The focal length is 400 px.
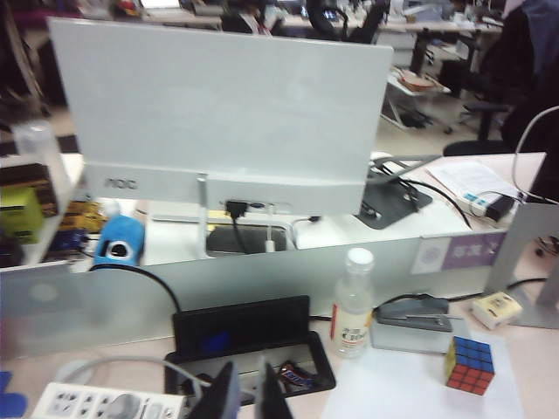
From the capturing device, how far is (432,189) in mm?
1119

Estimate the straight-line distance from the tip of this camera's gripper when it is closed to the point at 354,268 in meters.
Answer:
0.511

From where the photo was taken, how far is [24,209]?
72.9 centimetres

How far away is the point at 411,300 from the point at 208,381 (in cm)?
38.8

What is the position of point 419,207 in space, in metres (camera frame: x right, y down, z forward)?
(0.338, -0.009, 1.014)

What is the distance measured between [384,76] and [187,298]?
492mm

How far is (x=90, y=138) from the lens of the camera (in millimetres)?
724

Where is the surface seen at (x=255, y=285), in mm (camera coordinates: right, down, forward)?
(-54, 129, 676)

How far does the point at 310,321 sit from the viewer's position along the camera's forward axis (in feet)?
2.441

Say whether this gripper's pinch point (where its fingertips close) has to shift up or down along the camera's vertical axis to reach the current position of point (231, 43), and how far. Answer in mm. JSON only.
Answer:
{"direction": "up", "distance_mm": 303}

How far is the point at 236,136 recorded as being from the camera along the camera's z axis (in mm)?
715

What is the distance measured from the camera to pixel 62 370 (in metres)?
0.620

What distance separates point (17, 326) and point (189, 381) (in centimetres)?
27.6

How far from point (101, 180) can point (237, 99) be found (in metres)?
0.318

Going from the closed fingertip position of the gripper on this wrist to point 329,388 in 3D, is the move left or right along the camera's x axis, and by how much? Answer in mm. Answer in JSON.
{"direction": "right", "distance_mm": 77}

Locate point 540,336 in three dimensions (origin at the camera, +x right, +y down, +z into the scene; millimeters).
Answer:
(473, 235, 743)

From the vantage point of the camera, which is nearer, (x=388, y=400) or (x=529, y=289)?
(x=388, y=400)

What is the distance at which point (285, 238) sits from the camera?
0.848 metres

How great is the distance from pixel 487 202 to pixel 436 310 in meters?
0.464

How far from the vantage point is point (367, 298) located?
0.618 m

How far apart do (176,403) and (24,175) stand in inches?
21.03

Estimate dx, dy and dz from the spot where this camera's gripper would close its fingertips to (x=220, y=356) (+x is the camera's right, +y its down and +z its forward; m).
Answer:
(-0.103, 0.209, 0.578)

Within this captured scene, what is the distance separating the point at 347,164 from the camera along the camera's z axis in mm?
746
